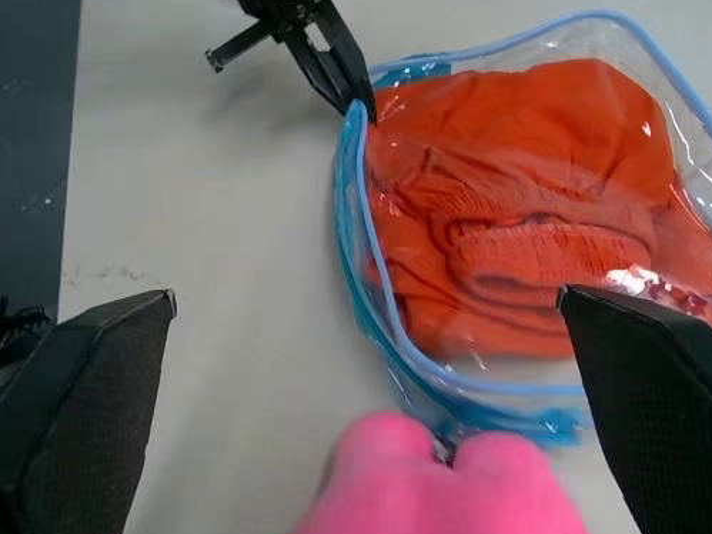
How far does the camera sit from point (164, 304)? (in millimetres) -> 98mm
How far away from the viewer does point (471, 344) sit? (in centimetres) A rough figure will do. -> 23cm
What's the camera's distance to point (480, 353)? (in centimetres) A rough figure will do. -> 23cm
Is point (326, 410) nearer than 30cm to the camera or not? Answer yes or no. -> yes
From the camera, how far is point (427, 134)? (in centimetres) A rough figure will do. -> 30cm
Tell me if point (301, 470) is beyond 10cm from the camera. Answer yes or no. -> yes
